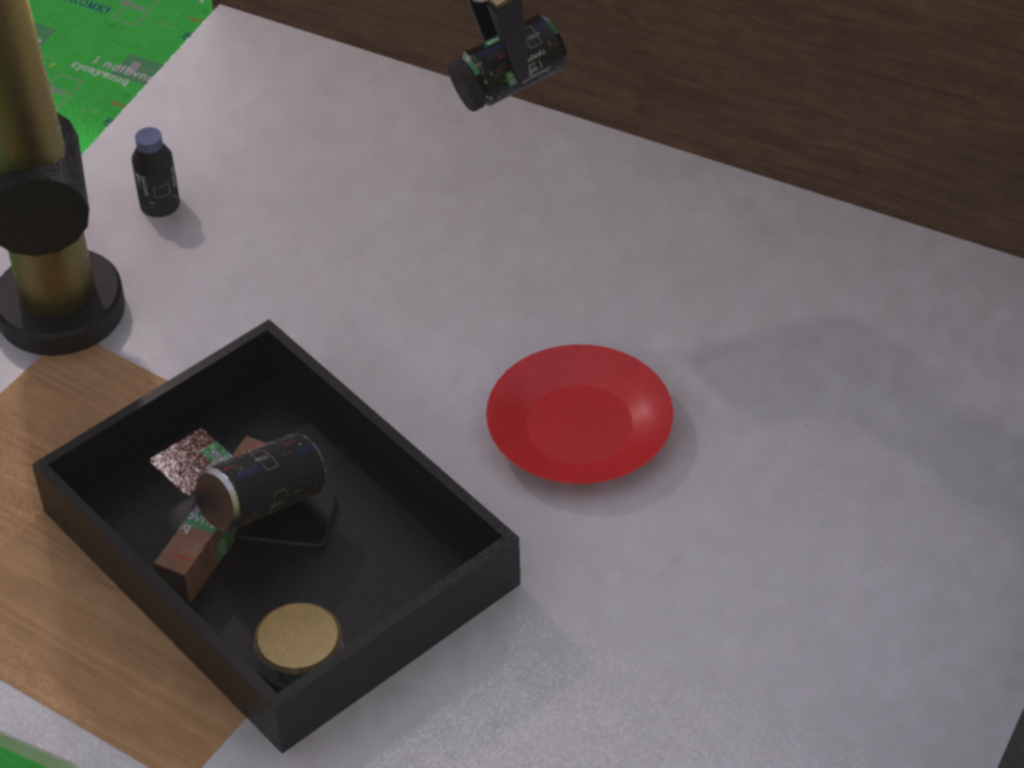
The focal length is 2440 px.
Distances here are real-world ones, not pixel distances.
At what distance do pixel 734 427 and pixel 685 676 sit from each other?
1.070 feet

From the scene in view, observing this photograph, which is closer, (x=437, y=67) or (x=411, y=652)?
(x=411, y=652)

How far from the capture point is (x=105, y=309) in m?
2.65

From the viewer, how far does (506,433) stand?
2.55 meters

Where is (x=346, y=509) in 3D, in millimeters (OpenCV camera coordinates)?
(-169, 128, 2496)

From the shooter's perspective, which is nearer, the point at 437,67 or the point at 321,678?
the point at 321,678

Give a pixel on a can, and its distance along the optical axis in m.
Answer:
(260,482), 2.400 m

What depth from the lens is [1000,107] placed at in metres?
2.60

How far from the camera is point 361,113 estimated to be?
2915 millimetres

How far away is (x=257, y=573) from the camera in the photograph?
8.011 feet

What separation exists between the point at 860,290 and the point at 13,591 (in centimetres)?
97.2

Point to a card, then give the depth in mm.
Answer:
[189, 459], 2449 mm

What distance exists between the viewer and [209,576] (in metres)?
2.44

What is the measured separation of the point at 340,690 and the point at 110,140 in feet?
2.89

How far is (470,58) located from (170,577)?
0.62 metres

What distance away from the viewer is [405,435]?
2.57 meters

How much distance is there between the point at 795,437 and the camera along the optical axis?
2.55 metres

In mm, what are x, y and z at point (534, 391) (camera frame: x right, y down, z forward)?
(24, 8, 2596)

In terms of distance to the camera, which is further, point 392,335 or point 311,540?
point 392,335
